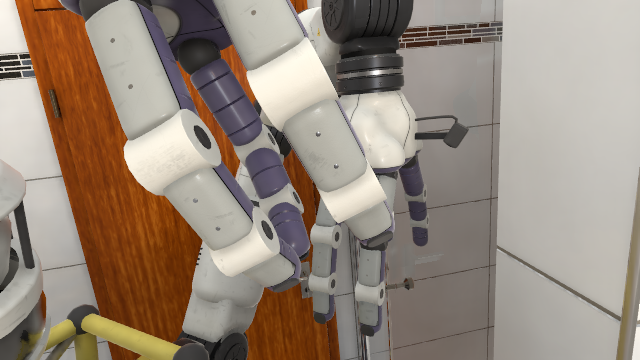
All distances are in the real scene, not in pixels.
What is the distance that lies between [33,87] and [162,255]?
631mm

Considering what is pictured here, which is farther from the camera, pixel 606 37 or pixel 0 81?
pixel 0 81

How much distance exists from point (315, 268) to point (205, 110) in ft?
2.83

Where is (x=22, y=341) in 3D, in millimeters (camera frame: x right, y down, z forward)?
(-295, 160, 354)

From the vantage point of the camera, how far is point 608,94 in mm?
245

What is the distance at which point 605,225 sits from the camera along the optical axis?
260 mm

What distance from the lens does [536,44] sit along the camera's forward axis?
298 mm

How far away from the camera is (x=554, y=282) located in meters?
0.32

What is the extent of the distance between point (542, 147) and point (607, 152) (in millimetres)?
58

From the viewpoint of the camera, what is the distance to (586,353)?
291 millimetres

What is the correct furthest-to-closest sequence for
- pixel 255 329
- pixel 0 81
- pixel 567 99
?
1. pixel 255 329
2. pixel 0 81
3. pixel 567 99

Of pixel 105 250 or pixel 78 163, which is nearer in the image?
pixel 78 163

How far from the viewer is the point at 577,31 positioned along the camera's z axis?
26.1cm

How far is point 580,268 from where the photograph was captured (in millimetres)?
286

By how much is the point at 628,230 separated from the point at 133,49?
1.039 feet

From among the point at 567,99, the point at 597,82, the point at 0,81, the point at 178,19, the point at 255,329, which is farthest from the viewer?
the point at 255,329

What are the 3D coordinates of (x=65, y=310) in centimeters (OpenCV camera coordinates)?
(-86.1, 44.2, 120.9)

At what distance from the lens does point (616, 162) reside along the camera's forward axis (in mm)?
246

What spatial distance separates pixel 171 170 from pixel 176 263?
1192 millimetres

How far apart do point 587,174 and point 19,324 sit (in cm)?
52.1

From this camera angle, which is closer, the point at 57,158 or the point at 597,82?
the point at 597,82

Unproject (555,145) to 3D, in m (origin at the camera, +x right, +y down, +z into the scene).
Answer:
(0.193, -0.028, 0.293)

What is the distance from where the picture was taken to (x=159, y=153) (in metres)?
0.14
